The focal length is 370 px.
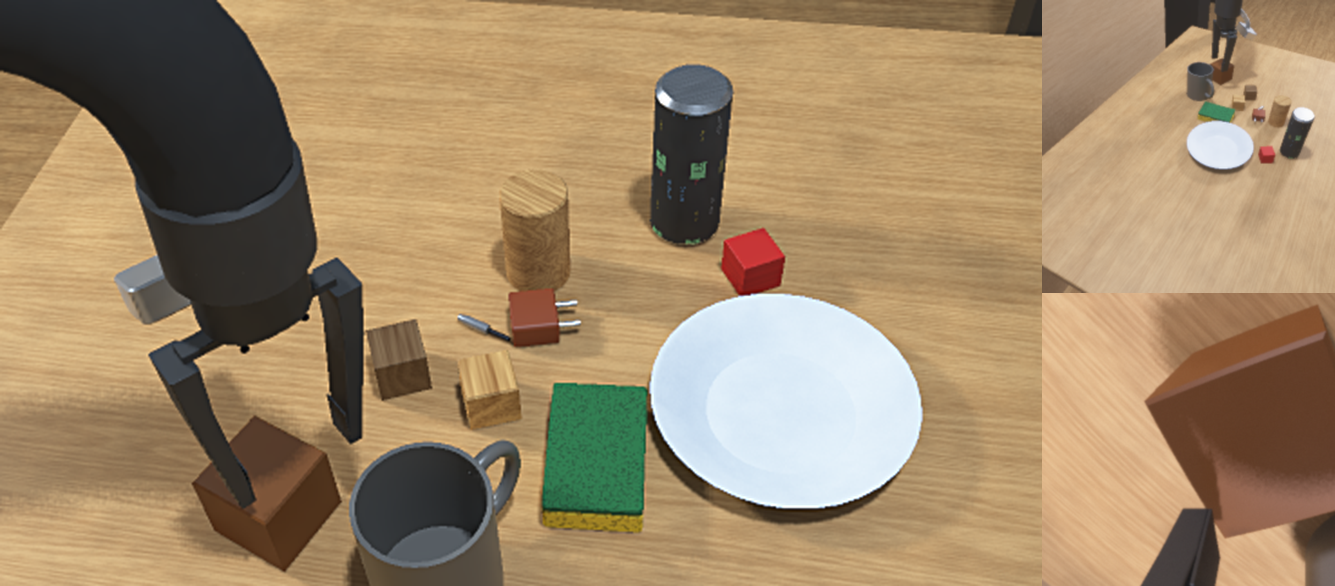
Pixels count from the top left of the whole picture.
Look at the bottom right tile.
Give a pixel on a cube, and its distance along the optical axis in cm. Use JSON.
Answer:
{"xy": [1266, 427], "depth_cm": 10.4}

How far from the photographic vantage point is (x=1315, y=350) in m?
0.09

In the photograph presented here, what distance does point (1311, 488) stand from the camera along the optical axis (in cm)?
11.0

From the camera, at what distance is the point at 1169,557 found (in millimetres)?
90

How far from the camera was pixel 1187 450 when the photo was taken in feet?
0.38
